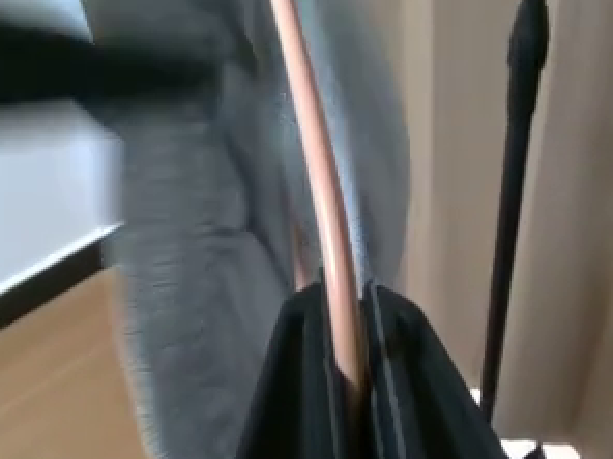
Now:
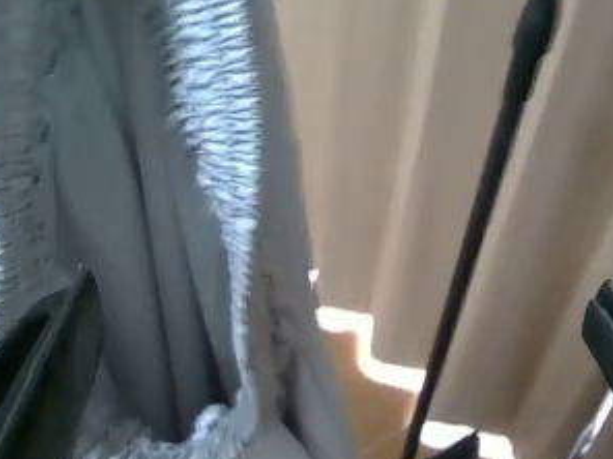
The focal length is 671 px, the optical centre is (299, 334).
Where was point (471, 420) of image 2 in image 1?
[533, 434]
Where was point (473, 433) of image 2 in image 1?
[537, 447]
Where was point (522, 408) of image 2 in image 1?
[583, 412]
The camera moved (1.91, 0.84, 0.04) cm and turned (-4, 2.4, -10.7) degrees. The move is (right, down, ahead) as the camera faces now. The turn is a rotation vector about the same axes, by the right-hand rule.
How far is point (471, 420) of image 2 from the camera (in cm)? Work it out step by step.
Match in image 1: (533, 434)
Lens distortion: small
With the camera's turn undone = (533, 434) rotated by (4, -2.4, 10.7) degrees = (482, 424)
Disparity in x = 482 − 471 = 11 px
Pixels from centre = 482 − 299 = 183 px
Depth = (focal length × move right − pixels from centre × move ahead) / disparity = (671 × 1.91 − 183 × 0.04) / 11 = (1281.61 − 7.32) / 11 = 1274.29 / 11 = 115.8 cm
